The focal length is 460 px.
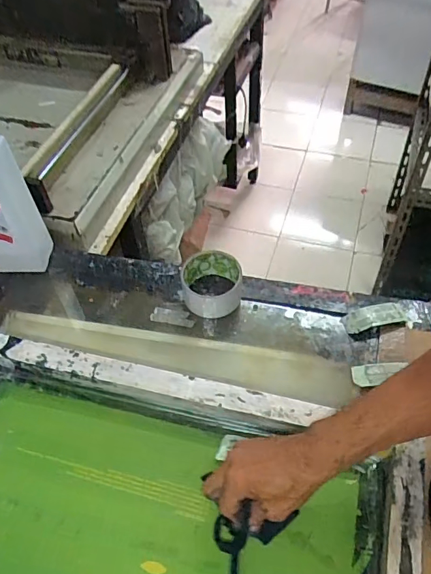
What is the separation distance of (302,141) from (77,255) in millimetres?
2038

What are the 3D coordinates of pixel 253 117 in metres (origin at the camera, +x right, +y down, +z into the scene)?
(0.138, -0.611, 1.746)

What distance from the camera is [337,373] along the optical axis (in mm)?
602

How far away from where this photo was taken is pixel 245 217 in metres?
2.03

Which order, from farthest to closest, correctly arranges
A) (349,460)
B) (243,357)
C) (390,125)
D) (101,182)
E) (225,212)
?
(390,125) → (225,212) → (101,182) → (243,357) → (349,460)

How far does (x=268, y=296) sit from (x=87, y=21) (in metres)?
0.67

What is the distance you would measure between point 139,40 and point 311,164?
1.31 m

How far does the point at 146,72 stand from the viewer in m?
0.99

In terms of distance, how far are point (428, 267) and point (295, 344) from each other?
3.537 feet

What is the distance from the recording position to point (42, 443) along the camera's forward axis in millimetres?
529

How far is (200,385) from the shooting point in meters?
0.53

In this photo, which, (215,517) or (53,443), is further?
(53,443)

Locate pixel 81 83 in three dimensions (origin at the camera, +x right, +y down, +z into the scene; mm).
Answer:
(-297, -448, 1081)

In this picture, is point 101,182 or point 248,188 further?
point 248,188

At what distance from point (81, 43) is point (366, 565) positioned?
1.03 meters

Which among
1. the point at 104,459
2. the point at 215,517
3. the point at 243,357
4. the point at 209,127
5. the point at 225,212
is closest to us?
the point at 215,517

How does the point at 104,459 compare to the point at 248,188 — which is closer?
the point at 104,459

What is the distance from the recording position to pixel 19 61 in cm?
106.0

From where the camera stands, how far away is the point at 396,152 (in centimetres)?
216.2

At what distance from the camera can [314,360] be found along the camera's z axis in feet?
2.02

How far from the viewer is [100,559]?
0.45 m

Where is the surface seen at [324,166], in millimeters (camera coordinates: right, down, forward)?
(493, -539, 2141)

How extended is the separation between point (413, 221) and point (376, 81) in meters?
1.13
